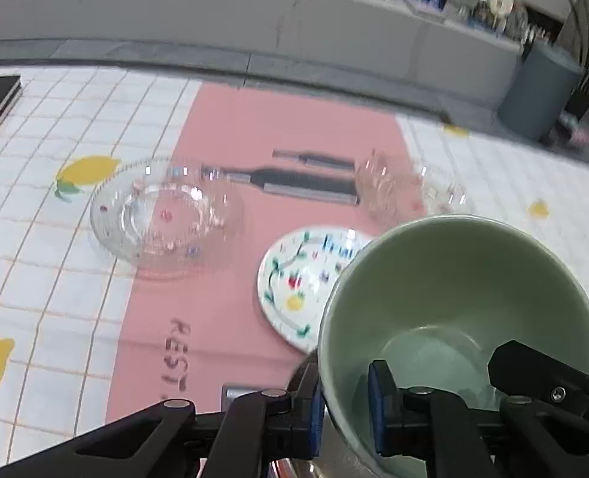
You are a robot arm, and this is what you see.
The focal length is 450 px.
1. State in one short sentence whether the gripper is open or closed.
The gripper is open, with its jaws apart around the rim of a cup.
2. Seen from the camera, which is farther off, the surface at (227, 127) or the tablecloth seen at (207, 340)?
the surface at (227, 127)
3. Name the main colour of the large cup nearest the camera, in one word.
Green
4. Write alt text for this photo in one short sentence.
A black robot gripper at a pale green cup above a table with clear dishes, a patterned plate and a pink cloth.
